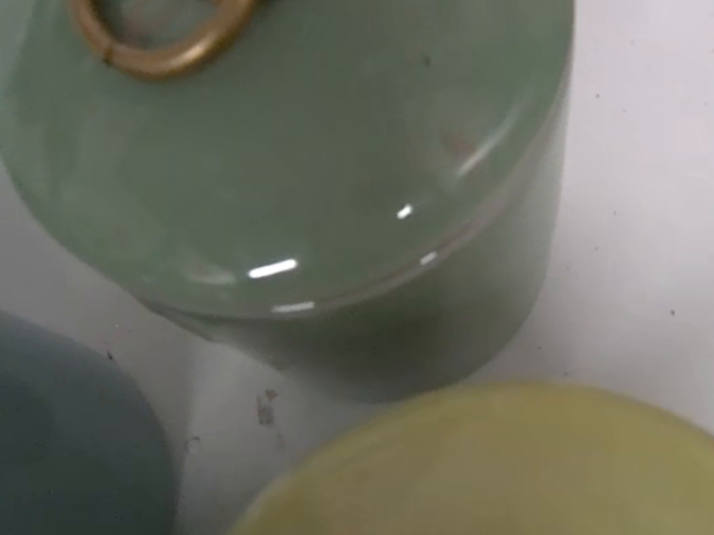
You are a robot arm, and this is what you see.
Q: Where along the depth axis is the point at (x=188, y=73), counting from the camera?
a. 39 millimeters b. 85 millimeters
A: b.
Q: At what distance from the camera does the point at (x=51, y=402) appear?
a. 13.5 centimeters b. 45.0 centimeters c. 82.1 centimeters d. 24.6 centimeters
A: a.
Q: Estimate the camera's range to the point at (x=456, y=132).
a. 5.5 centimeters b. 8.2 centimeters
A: b.
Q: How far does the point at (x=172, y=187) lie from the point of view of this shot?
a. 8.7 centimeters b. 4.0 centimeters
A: a.
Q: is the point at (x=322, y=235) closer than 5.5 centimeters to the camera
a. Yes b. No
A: b.
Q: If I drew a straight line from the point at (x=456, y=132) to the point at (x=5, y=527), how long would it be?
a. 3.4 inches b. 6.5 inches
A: a.
